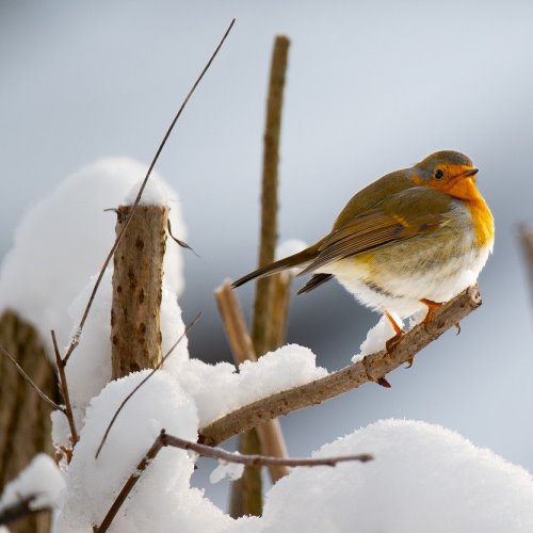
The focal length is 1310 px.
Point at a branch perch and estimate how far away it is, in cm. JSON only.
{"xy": [344, 374], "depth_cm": 54.6}
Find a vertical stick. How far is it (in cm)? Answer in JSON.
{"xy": [269, 244], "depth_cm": 73.0}
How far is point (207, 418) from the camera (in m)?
0.55
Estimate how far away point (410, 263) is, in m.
0.75
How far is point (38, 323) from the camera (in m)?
0.74
